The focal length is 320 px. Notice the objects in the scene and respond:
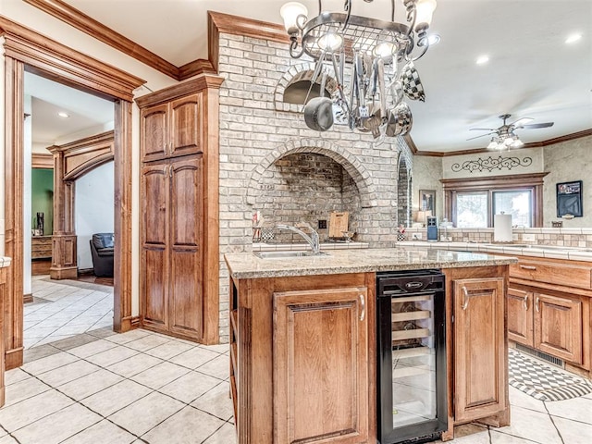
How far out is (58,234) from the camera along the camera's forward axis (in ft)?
20.6

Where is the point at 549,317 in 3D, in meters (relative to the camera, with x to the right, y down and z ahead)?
(2.03, 0.77, 2.53)

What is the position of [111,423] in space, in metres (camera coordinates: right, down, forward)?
(-1.05, 1.14, 1.80)

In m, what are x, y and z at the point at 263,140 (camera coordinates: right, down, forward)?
(-0.33, -0.82, 3.16)

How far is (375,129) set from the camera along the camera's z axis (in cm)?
221

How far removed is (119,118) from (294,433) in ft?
10.9

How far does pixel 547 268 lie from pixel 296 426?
2367 millimetres

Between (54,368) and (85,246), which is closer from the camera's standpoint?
(54,368)

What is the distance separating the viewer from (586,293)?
7.52ft

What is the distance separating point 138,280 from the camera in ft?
11.1

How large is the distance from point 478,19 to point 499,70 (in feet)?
4.54

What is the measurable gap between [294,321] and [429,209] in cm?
785

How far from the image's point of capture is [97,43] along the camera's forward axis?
10.3 ft

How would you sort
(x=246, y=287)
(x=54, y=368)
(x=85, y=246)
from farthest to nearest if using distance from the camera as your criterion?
(x=85, y=246), (x=54, y=368), (x=246, y=287)

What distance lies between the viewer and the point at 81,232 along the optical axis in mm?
6738

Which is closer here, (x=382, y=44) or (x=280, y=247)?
(x=382, y=44)

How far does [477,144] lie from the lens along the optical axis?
7879 millimetres

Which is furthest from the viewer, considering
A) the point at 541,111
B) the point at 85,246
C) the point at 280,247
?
the point at 85,246

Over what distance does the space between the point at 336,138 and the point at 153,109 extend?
1953mm

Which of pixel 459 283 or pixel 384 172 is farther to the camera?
pixel 384 172

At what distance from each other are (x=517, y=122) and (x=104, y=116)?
7.34 meters

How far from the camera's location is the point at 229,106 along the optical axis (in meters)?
3.04

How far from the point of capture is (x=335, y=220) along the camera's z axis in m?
4.15
